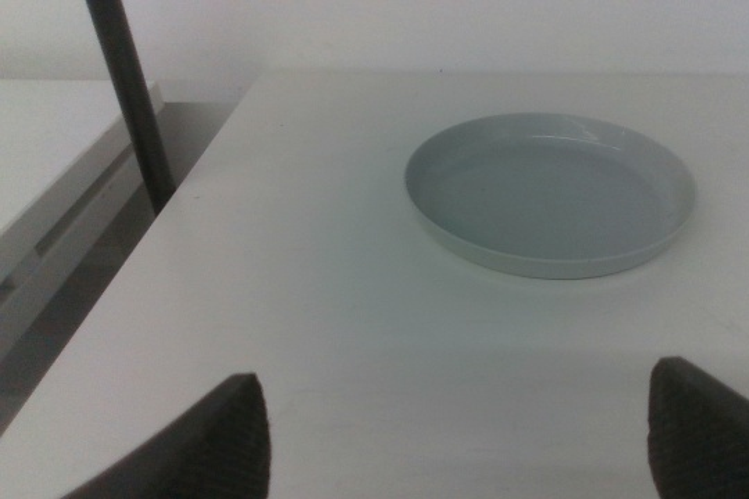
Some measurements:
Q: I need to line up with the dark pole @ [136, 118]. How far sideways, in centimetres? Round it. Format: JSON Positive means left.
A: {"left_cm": 20}
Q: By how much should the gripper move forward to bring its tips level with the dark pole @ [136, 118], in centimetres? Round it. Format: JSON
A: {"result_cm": 31}
